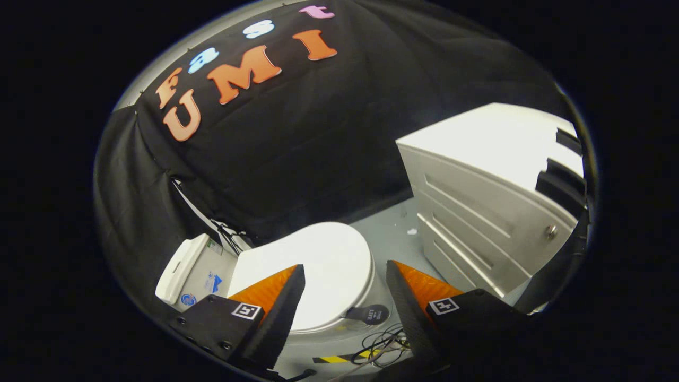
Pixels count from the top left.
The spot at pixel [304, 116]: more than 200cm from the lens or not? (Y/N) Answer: N
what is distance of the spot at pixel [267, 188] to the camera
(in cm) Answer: The depth is 107.2cm.
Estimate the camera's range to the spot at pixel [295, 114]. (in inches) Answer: 32.2in, roughly.
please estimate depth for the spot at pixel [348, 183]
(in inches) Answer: Approximately 45.3in.
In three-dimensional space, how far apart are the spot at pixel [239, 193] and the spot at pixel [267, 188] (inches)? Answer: It comes to 8.8in.
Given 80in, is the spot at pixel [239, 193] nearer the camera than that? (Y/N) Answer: Y
